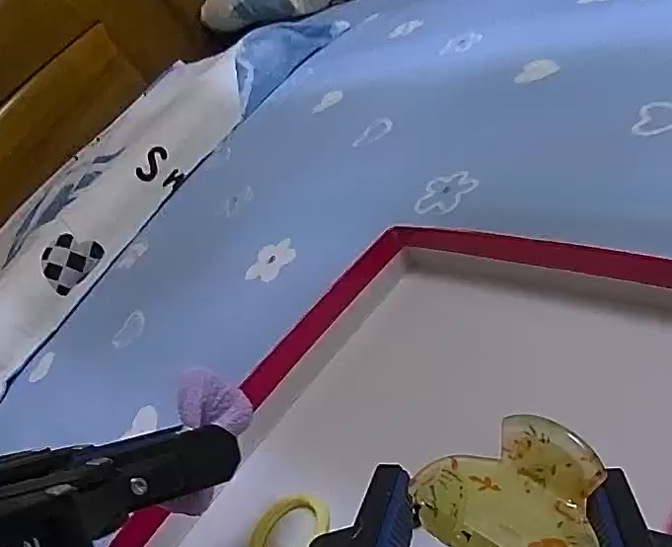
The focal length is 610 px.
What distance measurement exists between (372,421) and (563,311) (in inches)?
3.92

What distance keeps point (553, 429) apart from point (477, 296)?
18.9cm

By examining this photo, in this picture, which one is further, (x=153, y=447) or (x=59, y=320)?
(x=59, y=320)

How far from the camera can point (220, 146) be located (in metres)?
0.724

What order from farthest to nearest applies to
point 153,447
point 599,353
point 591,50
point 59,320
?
point 59,320
point 591,50
point 599,353
point 153,447

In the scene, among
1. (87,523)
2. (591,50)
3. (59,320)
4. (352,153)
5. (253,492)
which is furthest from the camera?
(59,320)

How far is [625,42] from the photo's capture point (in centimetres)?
41.0

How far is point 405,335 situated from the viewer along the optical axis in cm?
30.3

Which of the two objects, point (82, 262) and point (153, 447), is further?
point (82, 262)

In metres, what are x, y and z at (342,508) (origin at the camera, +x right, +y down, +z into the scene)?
(0.000, 0.097, 0.240)

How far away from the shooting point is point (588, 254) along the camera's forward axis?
0.243 meters

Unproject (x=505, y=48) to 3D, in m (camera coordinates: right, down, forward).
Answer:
(0.143, -0.204, 0.506)

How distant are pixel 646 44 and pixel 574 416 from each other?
0.325 metres

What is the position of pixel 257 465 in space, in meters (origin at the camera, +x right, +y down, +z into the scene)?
(-0.042, 0.092, 0.289)

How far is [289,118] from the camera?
655 millimetres

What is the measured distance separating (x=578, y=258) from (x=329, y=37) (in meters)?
0.677

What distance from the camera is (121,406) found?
406 millimetres

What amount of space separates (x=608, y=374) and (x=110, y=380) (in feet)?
1.206

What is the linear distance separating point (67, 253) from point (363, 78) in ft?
1.231

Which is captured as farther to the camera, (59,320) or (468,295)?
(59,320)

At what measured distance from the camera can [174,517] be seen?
276 millimetres

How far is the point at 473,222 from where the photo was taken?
0.340 m

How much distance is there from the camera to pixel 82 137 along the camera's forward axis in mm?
1009
